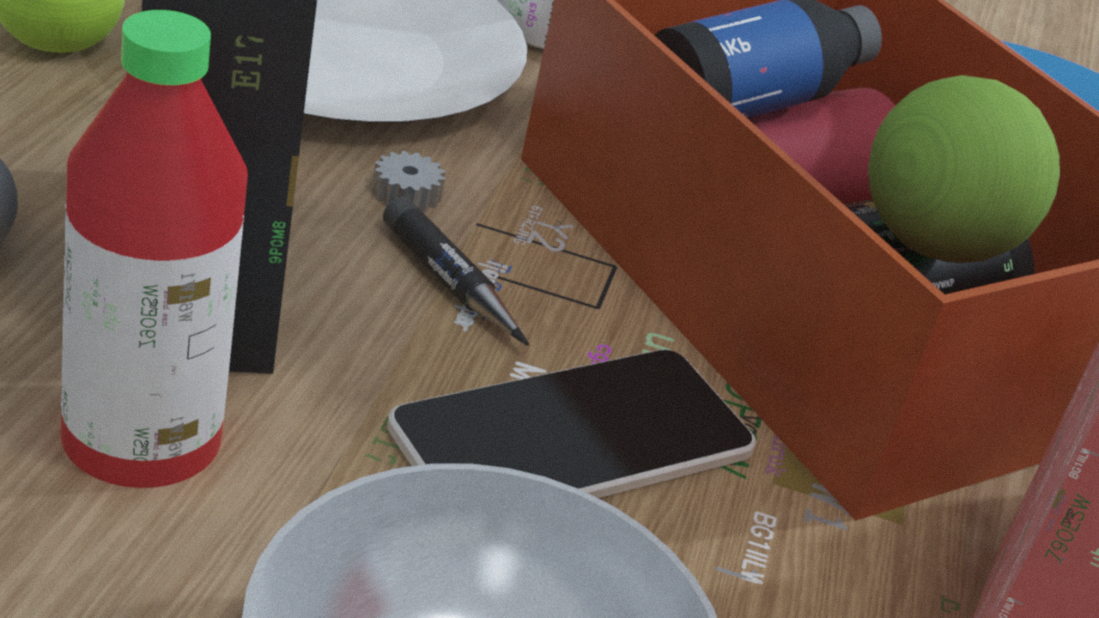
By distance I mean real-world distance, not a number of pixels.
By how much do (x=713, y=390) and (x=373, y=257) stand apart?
0.181m

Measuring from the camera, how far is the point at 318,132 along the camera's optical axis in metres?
0.911

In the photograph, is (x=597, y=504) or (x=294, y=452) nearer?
(x=597, y=504)

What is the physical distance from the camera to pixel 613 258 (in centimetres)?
86.5

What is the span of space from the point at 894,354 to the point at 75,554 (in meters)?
0.336

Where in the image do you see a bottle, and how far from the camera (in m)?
(775, 51), 0.834 m

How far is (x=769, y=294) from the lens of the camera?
2.492ft

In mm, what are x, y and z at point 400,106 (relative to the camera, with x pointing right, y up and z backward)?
(-83, 112, -932)

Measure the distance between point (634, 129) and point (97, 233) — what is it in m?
0.311

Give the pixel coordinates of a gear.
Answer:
(409, 179)

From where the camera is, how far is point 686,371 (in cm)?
78.6

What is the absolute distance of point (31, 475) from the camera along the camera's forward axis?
665mm

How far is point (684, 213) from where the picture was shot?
0.805 meters

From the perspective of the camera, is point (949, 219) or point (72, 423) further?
point (949, 219)

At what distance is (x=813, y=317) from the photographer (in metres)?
0.736

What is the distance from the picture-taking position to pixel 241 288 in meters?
0.711

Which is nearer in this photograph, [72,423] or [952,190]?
[72,423]

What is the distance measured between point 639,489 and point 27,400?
260 millimetres

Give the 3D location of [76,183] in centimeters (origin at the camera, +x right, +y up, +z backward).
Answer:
(-16.9, 4.5, -60.1)
